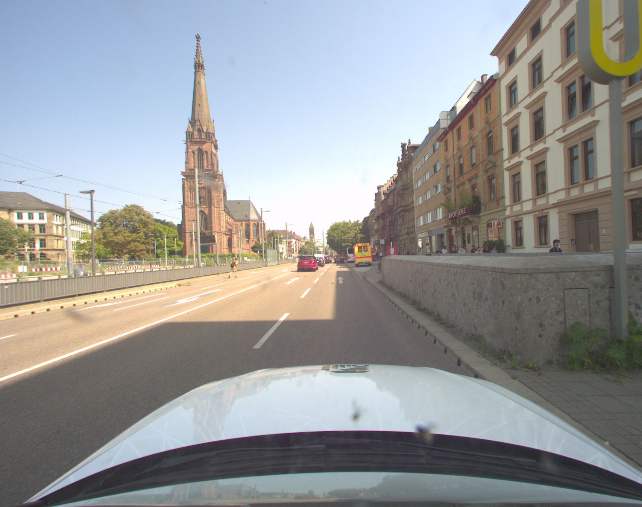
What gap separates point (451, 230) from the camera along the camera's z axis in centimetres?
3356

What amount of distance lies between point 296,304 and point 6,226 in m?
100

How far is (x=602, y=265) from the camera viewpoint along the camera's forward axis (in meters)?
3.43

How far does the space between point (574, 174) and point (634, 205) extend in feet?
12.7

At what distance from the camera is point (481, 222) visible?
84.7 ft

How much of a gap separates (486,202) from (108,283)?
89.9 ft

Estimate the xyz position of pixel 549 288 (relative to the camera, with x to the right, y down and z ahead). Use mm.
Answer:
(2899, 439, 3474)

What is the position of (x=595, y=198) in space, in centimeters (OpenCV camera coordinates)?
(1401, -276, 1381)

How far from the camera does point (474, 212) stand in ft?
85.1

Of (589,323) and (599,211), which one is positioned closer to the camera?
(589,323)

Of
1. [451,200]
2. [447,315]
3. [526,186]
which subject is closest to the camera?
[447,315]

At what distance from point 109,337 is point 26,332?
2918mm

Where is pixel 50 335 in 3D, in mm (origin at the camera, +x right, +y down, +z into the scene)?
(-5879, 1764, 6796)

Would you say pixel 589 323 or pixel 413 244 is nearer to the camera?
pixel 589 323

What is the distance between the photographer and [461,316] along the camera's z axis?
16.5 ft

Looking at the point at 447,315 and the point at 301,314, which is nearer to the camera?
the point at 447,315

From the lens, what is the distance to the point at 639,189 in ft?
38.6

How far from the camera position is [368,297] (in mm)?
10444

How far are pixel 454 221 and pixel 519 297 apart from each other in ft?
93.7

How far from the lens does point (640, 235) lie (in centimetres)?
1199

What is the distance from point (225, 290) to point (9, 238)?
3889 inches

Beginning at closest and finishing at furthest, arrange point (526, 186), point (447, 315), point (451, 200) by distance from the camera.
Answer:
point (447, 315)
point (526, 186)
point (451, 200)

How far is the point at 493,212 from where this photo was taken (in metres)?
23.4
